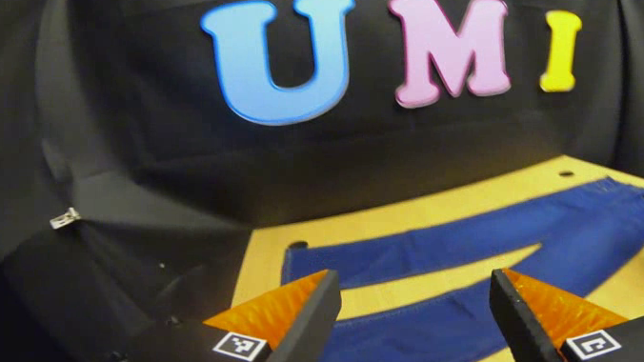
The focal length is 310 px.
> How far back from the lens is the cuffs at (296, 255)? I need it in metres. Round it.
Roughly 0.75 m.
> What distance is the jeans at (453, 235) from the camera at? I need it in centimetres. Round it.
Roughly 67 cm.
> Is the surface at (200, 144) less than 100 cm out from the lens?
Yes.
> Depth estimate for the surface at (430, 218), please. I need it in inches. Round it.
Its depth is about 31 in.
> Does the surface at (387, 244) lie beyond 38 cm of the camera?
Yes.
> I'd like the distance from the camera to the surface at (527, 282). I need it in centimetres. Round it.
That's 11 cm.
